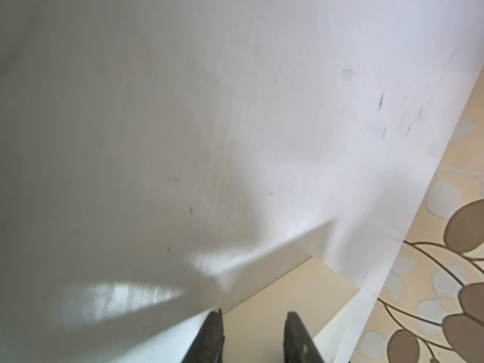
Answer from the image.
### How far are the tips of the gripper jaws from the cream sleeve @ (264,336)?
0.6 in

